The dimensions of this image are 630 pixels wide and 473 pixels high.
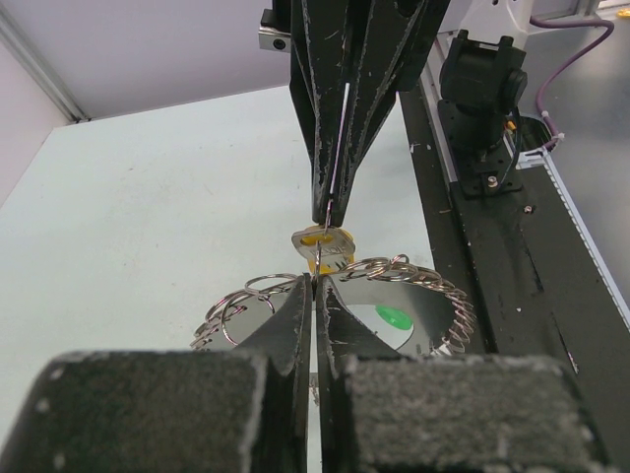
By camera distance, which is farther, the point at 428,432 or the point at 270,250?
the point at 270,250

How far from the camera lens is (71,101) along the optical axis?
0.813m

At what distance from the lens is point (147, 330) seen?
0.464 metres

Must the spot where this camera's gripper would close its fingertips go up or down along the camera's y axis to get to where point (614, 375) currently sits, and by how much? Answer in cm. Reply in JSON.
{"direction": "down", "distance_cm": 10.1}

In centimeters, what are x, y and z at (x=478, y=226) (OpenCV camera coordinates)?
(18.9, -1.6, 45.0)

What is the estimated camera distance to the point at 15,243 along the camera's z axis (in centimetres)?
60.7

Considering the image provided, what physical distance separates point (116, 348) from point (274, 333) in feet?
1.468

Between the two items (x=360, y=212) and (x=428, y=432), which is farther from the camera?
(x=360, y=212)

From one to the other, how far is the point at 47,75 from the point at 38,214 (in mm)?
319

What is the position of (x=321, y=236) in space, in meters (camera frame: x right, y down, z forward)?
(0.001, -0.001, 0.152)

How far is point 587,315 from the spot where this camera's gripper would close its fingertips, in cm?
34.3

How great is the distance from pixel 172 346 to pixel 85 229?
0.283 metres

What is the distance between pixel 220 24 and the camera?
0.695 m

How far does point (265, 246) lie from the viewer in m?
0.502

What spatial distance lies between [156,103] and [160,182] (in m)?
0.301

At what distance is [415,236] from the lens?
46.4 cm

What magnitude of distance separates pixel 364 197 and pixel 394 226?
63 mm

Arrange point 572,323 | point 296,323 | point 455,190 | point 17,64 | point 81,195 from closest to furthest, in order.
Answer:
point 296,323 → point 572,323 → point 455,190 → point 81,195 → point 17,64

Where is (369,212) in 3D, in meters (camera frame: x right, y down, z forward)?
(0.067, -0.035, 0.500)

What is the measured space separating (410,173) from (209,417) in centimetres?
52.4

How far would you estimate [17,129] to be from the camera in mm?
713

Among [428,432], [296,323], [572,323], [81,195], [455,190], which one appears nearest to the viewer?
[428,432]

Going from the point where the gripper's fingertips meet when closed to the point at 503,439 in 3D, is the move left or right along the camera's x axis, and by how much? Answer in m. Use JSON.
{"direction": "right", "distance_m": 0.017}

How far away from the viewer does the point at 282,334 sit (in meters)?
0.090

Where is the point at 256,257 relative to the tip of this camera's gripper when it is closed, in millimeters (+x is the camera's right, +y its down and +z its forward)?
(-78, 6, 346)

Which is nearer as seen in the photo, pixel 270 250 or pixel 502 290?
pixel 502 290

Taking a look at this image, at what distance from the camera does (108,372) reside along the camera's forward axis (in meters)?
0.034
